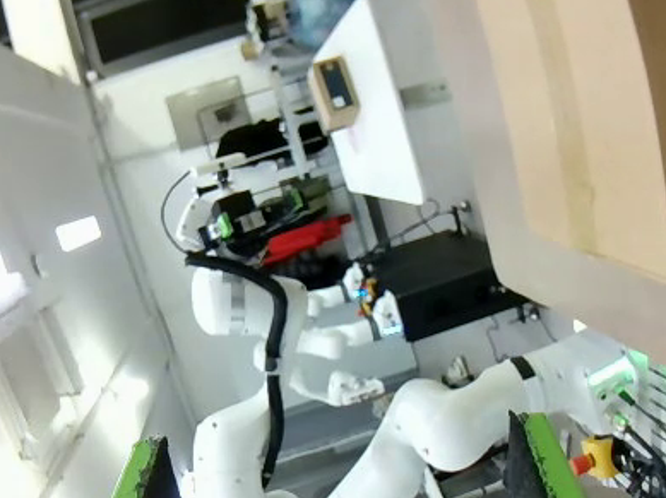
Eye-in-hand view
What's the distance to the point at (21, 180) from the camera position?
around 351.9cm

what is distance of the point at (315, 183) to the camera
around 582.8cm

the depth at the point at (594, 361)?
around 93.2cm

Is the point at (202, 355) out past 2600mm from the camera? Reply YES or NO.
YES

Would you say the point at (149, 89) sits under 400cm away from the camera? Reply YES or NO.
NO

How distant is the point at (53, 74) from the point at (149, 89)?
around 102.4cm

